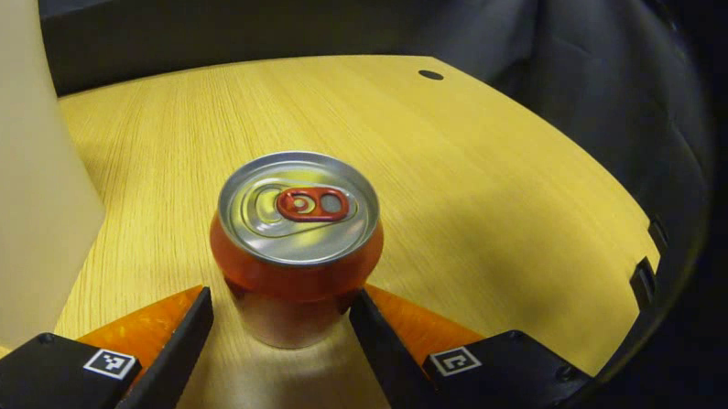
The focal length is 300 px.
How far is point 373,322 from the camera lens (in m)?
0.119

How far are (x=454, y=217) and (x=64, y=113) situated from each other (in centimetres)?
54.6

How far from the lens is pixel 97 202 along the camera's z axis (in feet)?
0.512

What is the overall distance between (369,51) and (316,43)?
12.8 centimetres

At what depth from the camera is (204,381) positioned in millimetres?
117

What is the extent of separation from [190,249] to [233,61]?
0.404 m

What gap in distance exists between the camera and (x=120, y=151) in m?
0.222

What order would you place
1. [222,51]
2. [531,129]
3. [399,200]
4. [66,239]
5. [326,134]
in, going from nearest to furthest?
[66,239] → [399,200] → [326,134] → [222,51] → [531,129]

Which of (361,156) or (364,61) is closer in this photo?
(361,156)

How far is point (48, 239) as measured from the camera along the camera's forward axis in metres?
0.096

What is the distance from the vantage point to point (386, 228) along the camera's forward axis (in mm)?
225

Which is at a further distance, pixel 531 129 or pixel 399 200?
pixel 531 129

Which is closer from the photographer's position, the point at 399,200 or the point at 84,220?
the point at 84,220

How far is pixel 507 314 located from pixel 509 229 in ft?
0.314

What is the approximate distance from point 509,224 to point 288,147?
233mm

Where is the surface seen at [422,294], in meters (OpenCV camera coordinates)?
(0.043, 0.069, 0.191)

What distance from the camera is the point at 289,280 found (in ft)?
0.261

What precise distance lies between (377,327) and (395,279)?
0.266 feet

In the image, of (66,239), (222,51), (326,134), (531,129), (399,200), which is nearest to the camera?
(66,239)

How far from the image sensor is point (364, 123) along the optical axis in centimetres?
33.4

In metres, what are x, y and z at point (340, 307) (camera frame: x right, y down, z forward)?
(-0.007, 0.046, 0.109)

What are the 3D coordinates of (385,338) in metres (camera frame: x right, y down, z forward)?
(0.012, 0.060, 0.107)

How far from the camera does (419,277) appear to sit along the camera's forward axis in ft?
0.655
